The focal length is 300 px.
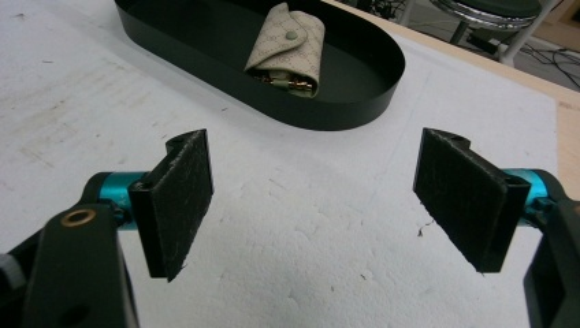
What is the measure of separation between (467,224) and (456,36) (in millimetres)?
1145

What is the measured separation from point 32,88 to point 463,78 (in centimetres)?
39.4

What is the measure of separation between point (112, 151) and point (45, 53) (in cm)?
13.7

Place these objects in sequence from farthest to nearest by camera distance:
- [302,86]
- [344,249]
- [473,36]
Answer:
[473,36]
[302,86]
[344,249]

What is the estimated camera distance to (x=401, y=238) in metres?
0.18

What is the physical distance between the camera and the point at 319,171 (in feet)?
0.69

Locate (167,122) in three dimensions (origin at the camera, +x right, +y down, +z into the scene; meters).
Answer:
(-0.091, -0.031, 0.222)

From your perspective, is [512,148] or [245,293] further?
[512,148]

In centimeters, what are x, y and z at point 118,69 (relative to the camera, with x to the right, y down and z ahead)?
(-14.7, -8.1, 25.4)

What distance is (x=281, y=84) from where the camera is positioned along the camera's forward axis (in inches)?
9.77

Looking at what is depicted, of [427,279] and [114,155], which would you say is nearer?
[427,279]

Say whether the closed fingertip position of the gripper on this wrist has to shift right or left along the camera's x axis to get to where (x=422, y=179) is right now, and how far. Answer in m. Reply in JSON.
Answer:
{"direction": "right", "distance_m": 0.038}

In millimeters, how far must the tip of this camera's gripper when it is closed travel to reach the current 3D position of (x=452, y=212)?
47

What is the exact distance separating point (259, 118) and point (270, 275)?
0.12m

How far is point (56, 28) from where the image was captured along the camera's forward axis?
0.921 feet

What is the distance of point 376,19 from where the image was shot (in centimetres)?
40.5

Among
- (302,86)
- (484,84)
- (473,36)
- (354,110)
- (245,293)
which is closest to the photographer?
(245,293)

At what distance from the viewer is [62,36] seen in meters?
0.27

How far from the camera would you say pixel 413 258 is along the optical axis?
0.18 metres

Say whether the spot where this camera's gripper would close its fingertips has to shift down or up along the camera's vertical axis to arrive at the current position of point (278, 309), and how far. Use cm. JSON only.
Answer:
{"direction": "down", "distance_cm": 6.8}

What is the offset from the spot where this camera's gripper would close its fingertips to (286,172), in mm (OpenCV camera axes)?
(-11, 0, 94)

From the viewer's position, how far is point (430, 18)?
1.91 m

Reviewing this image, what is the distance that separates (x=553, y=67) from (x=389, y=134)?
2154mm

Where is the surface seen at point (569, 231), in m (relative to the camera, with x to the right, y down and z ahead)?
(0.058, 0.014, 0.062)

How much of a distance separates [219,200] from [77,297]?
0.14m

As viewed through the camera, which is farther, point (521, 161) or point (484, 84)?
point (484, 84)

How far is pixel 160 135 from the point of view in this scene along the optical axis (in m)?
0.21
